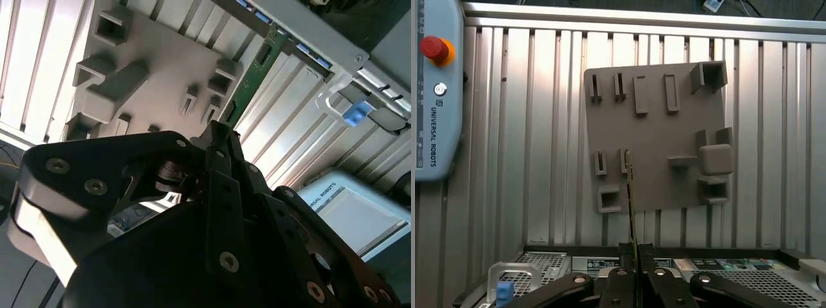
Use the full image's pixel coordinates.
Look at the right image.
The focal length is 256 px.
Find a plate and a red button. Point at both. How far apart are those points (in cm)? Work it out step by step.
Plate: at (659, 128), depth ≈ 38.1 cm
Red button: at (432, 47), depth ≈ 31.7 cm
Gap across the image ≈ 31.0 cm
Depth gap = 38.1 - 31.7 = 6.4 cm
Total distance = sqrt(gap across the image^2 + depth gap^2) = sqrt(31.0^2 + 6.4^2) = 31.7 cm
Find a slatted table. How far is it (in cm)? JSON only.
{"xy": [543, 128], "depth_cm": 38.0}
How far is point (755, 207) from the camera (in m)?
0.39
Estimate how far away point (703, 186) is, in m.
0.37
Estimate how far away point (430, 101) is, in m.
0.34
